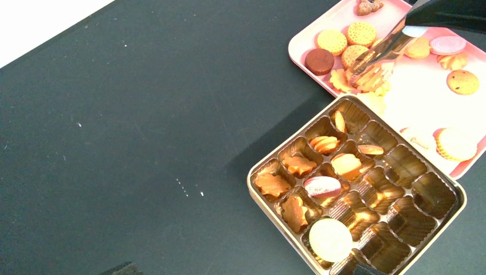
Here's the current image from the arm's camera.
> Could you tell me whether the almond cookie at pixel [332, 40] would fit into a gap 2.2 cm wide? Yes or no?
no
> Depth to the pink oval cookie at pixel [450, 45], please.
38.0 cm
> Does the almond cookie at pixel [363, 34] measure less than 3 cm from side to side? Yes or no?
no
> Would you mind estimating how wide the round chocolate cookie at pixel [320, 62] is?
4.4 cm
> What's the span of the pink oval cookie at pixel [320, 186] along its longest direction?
4.2 cm
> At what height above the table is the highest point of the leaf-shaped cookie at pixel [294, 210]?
4.6 cm
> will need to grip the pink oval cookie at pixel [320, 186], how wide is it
2.4 cm
